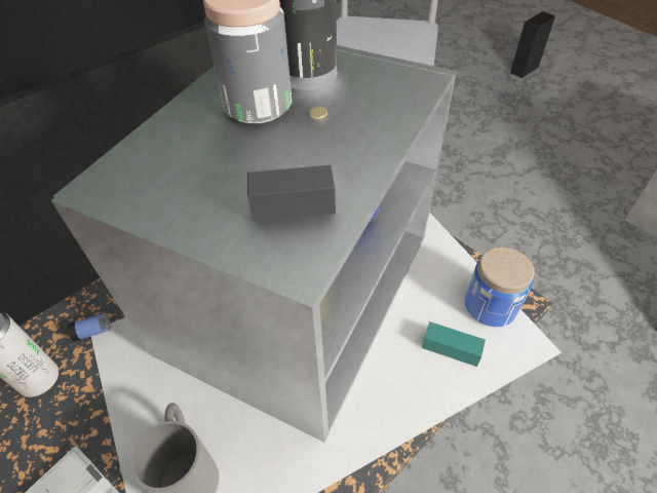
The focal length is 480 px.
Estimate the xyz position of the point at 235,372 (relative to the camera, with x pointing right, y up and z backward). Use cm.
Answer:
(-10.6, -14.4, -55.0)

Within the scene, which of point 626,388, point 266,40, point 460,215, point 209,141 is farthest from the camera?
point 460,215

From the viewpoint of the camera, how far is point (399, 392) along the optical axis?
0.624 meters

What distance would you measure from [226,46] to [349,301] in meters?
0.287

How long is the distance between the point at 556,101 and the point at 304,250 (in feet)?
8.175

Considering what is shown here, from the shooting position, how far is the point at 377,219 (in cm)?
61.5

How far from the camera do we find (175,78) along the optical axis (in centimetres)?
96.5

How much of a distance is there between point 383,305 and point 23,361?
468 mm

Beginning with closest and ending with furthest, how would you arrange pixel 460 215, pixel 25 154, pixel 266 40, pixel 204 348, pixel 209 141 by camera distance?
pixel 266 40 < pixel 209 141 < pixel 204 348 < pixel 25 154 < pixel 460 215

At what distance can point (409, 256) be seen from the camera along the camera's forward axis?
75.8 cm

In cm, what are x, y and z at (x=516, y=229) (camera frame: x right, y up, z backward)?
(74.2, 6.7, -189.1)

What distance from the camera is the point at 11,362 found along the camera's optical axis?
570 millimetres

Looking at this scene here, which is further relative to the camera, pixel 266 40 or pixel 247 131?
pixel 247 131

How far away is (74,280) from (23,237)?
17.0 centimetres

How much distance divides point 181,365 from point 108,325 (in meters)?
0.142

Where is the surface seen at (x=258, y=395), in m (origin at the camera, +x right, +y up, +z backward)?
(-0.084, -0.179, -0.574)

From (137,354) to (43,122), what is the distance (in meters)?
0.465

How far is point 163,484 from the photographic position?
55.6 centimetres

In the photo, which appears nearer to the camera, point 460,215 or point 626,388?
point 626,388

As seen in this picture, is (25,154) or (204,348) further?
(25,154)

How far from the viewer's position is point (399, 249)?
768 millimetres

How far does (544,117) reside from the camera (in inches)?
93.18

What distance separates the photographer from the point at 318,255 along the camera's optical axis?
39.2 centimetres
